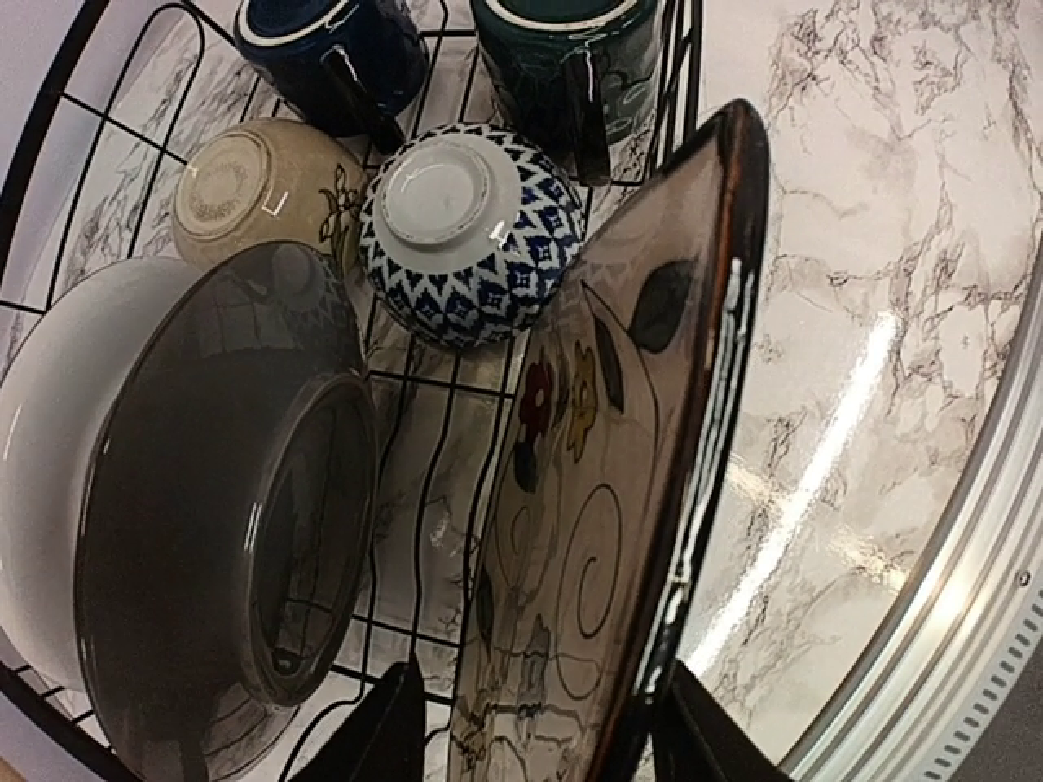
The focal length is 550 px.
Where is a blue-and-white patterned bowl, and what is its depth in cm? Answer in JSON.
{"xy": [473, 219], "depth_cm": 21.7}
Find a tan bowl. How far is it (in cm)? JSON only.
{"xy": [272, 180], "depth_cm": 22.5}
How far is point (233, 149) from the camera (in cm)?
22.6
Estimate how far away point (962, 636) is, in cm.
24.6
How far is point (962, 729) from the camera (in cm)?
24.0
